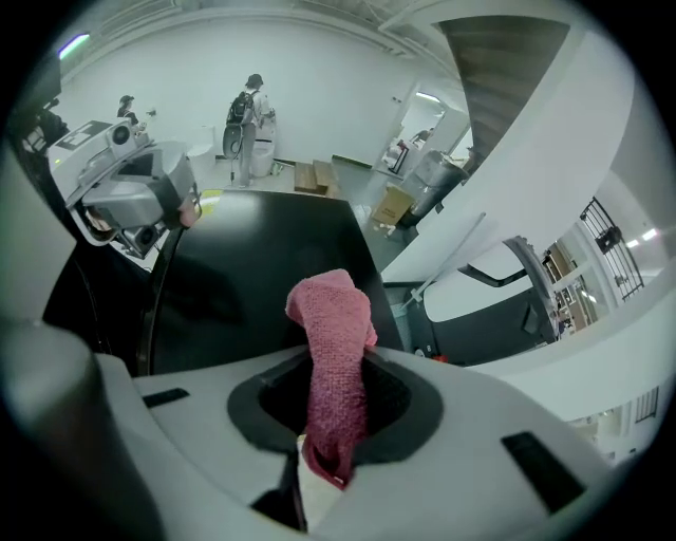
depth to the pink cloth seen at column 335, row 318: 9.6 centimetres
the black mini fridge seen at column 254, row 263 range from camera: 22.8 centimetres
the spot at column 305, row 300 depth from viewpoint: 10.2 centimetres
